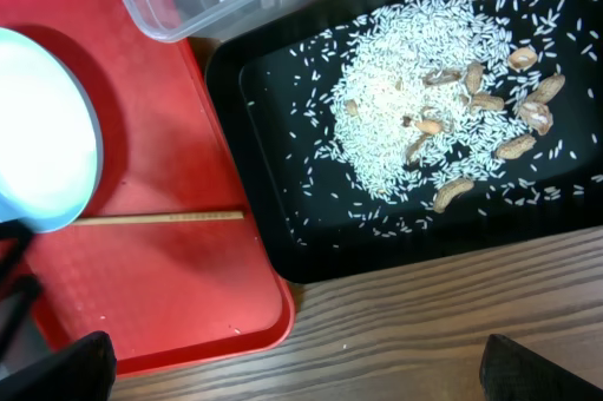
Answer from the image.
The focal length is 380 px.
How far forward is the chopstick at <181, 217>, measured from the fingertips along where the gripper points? About 24.5 centimetres along the axis.
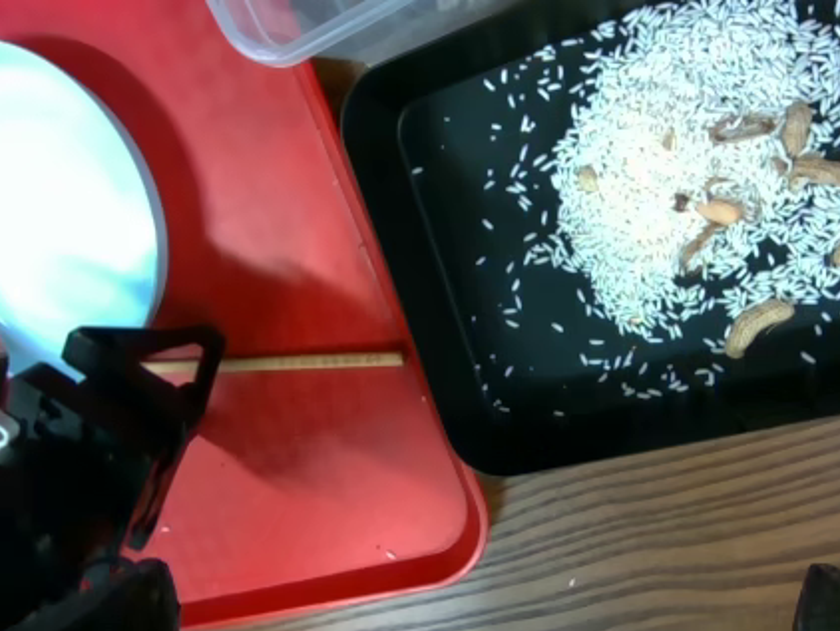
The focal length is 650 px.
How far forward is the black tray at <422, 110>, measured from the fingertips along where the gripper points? About 24.4 centimetres along the axis.
